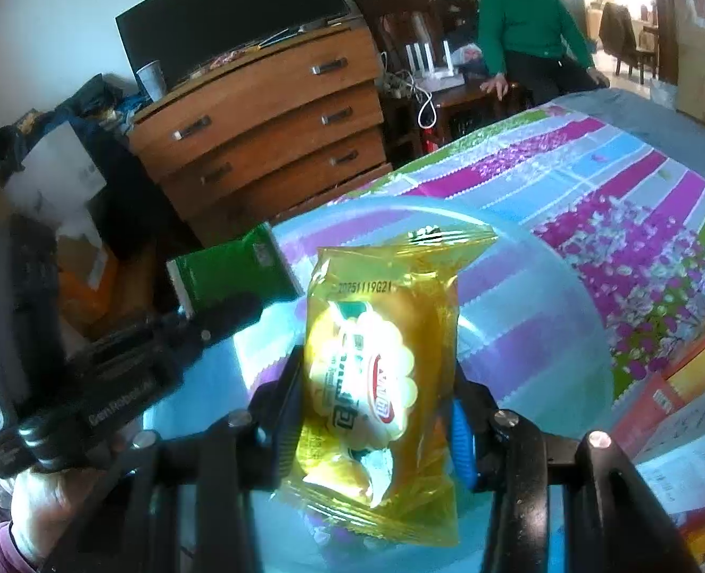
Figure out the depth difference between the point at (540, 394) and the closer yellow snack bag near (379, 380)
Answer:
About 17.2 centimeters.
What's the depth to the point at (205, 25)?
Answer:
About 82.1 centimeters.
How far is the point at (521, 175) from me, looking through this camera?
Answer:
About 49.7 centimeters.
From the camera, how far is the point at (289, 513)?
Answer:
About 24.6 centimeters.
